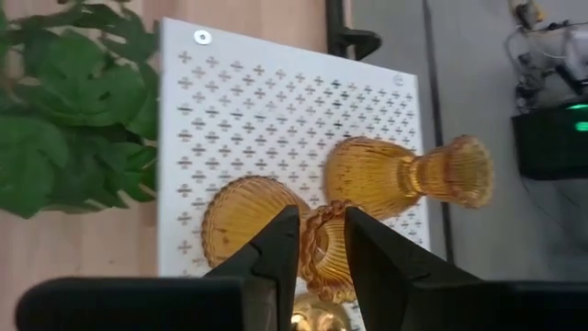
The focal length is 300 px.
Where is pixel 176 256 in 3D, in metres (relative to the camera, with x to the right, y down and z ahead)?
(-0.065, 0.048, 0.165)

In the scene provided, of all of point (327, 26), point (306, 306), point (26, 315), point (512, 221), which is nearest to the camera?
point (26, 315)

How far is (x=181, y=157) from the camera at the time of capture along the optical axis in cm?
17.1

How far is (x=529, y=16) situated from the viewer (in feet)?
8.05

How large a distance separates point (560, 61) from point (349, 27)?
3048mm

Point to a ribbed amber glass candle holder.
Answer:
(322,248)

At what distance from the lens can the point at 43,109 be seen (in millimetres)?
154

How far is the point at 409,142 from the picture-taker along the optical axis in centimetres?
25.4

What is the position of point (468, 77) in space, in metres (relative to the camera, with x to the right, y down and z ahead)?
(1.159, -0.602, 1.990)

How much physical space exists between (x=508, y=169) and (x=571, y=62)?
1194mm

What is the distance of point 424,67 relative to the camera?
1789mm

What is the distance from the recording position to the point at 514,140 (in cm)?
218.2

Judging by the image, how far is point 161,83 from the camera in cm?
17.0

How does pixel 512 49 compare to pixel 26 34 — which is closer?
pixel 26 34

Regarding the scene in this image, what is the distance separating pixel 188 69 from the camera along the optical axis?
0.582 ft

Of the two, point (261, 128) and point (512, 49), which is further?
point (512, 49)

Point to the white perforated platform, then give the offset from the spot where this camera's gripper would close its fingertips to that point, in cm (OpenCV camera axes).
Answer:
[266, 101], offset (-2.9, -6.3, 9.1)

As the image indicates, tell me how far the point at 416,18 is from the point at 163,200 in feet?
6.76

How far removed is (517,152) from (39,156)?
268.2 cm
